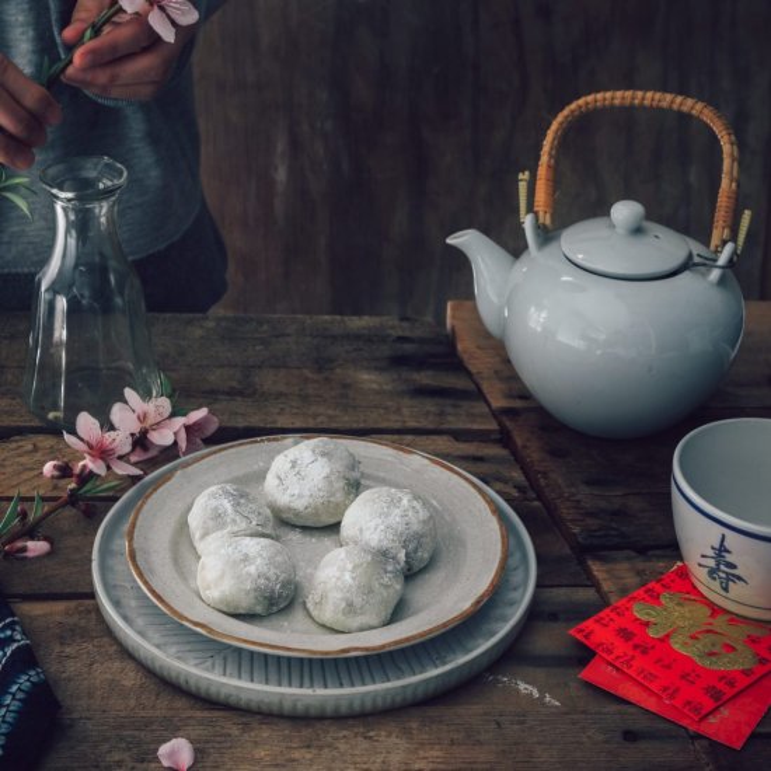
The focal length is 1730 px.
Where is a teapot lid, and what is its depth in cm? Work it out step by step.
Pixel: (625, 244)
Opposite edges: (561, 239), (690, 251)
Apparent span = sqrt((690 - 561)**2 + (251 - 239)**2) = 130 px
Real span ~ 7.8 cm
Distance from the camera = focal length * real span / apparent span = 1730 * 7.8 / 130 = 103.8 cm
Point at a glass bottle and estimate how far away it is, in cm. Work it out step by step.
Pixel: (86, 302)
Opposite edges: (69, 428), (89, 156)
Apparent span = sqrt((89 - 69)**2 + (428 - 156)**2) = 273 px
Real span ~ 16.5 cm
Distance from the camera = focal length * real span / apparent span = 1730 * 16.5 / 273 = 104.6 cm
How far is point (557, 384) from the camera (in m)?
1.057
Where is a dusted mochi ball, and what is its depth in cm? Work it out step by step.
Pixel: (355, 590)
Opposite edges: (306, 604), (403, 576)
Apparent span = sqrt((403 - 306)**2 + (604 - 576)**2) = 101 px
Real span ~ 5.0 cm
Distance from the camera = focal length * real span / apparent span = 1730 * 5.0 / 101 = 85.6 cm
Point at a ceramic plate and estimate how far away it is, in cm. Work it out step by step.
Pixel: (293, 672)
Opposite edges: (108, 625), (503, 651)
Apparent span = sqrt((503 - 108)**2 + (651 - 625)**2) = 396 px
Real span ~ 19.6 cm
Distance from the camera = focal length * real span / apparent span = 1730 * 19.6 / 396 = 85.6 cm
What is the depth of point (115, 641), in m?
0.881
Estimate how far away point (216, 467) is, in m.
0.983
